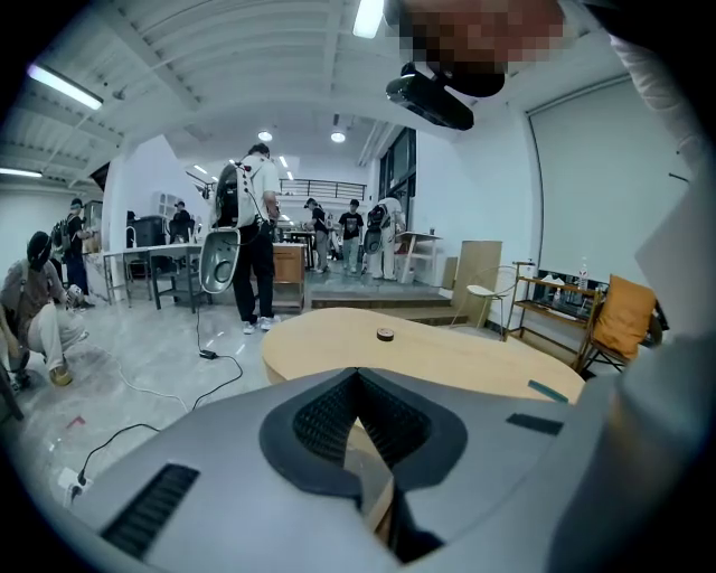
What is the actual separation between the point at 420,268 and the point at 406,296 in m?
0.914

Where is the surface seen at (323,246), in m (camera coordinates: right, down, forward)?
(-0.584, -0.728, 3.000)

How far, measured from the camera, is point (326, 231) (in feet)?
9.641

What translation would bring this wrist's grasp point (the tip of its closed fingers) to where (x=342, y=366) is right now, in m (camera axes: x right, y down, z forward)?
(-0.039, 0.135, 0.266)

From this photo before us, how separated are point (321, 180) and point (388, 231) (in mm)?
4173

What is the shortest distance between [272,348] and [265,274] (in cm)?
108.7

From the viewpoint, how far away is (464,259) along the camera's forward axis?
200.8 cm

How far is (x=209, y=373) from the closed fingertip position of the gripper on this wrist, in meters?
1.191

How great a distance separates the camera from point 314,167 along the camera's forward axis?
16.549 ft

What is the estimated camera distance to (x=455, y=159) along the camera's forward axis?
78.04 inches

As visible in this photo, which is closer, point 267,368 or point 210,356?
point 267,368

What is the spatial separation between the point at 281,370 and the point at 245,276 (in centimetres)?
125.9

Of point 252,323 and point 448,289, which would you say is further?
point 448,289

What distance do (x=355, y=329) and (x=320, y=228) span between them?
270.0cm

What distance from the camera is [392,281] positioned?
8.551ft

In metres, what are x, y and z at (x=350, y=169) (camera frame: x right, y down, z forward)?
(-0.182, -4.079, 5.196)

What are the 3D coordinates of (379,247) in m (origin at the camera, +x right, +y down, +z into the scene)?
(0.387, -0.633, 2.697)

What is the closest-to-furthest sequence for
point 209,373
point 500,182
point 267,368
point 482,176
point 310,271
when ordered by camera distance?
point 267,368 → point 209,373 → point 500,182 → point 482,176 → point 310,271

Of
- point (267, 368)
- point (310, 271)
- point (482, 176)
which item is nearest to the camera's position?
point (267, 368)

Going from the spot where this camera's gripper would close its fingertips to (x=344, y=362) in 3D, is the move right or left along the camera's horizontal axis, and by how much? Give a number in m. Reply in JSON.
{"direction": "left", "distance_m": 0.037}

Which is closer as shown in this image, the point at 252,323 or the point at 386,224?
the point at 252,323

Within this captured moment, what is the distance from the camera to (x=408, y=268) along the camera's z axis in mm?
2406

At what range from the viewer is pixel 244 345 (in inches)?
43.95

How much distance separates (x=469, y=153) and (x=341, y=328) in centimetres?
279.4

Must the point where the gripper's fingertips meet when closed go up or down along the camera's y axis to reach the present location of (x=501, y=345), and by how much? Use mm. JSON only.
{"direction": "down", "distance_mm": 148}

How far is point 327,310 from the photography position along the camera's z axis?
28.95 inches

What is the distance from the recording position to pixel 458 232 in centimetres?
214.2
